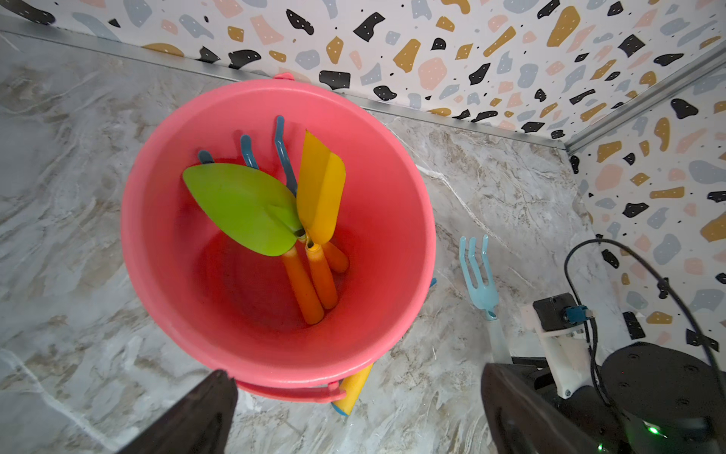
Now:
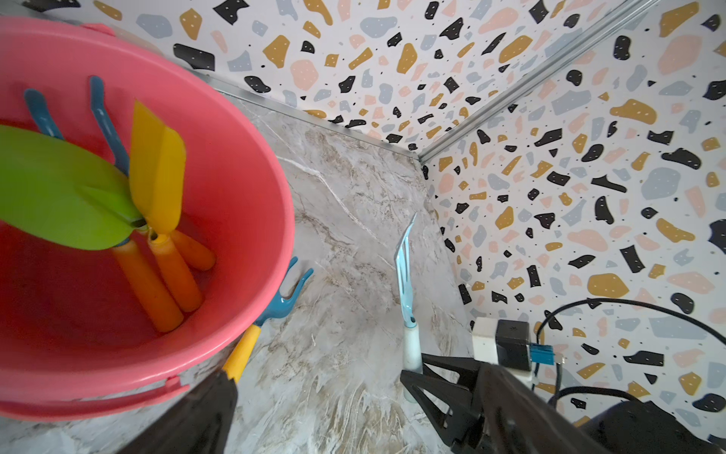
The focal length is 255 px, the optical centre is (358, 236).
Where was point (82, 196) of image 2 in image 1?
[268, 213]
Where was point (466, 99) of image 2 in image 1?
[656, 59]
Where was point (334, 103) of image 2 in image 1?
[461, 97]
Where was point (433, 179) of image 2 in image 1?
[587, 172]
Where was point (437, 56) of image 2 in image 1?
[612, 11]
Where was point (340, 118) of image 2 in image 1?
[467, 113]
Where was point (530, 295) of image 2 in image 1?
out of view
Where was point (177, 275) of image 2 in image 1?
[323, 277]
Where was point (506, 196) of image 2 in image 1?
[724, 194]
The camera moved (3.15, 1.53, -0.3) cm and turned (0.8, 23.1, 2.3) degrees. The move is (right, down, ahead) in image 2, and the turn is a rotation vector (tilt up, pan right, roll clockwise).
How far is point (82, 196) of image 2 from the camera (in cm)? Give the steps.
In image 1: (268, 213)
Lens distortion: small
With the camera's turn undone = (268, 213) rotated by (-0.8, -23.1, -2.3) degrees = (123, 218)
Disparity in x = 123 - 82 = 41 px
Pixels from centre = 123 - 358 = -235 px
Depth = (focal length * move right - pixels from centre * move ahead) / disparity = (255 * 3.15 - (-235) * (-0.3)) / 41 = (803.25 - 70.5) / 41 = 732.75 / 41 = 17.9 cm
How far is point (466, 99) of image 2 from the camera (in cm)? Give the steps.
In image 1: (656, 59)
Lens distortion: small, but non-square pixels can throw off triangulation
Depth ~ 65.5 cm
